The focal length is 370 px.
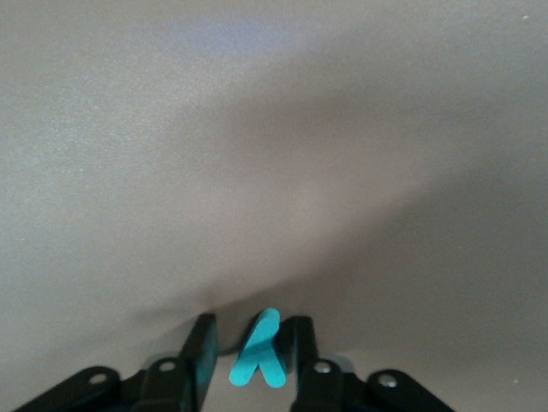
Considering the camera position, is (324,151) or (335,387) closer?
(335,387)

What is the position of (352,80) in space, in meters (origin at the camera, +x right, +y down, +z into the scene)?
(0.028, -0.046, 0.134)

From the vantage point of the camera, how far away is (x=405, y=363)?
0.522 feet

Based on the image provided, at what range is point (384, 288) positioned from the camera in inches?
5.98

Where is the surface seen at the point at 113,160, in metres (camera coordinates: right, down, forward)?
(-0.062, -0.017, 0.143)

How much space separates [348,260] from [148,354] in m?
0.09

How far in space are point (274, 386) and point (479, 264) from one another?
0.10 metres

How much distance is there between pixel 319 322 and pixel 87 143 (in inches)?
4.58

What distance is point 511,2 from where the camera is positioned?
0.417ft

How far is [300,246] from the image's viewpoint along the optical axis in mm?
149

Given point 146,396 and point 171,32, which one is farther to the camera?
point 171,32

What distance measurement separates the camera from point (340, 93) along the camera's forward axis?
0.14 m

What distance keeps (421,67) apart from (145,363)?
0.537 ft

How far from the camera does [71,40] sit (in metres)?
0.13

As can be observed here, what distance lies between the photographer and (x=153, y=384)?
110 mm

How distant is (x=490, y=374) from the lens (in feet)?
0.52

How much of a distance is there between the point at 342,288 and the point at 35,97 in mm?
139

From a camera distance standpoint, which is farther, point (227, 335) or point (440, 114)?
point (227, 335)

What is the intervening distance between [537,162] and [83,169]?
0.573ft

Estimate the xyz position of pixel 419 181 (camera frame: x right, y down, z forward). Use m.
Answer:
(0.056, -0.009, 0.142)

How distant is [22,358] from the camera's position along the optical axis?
16.4 centimetres
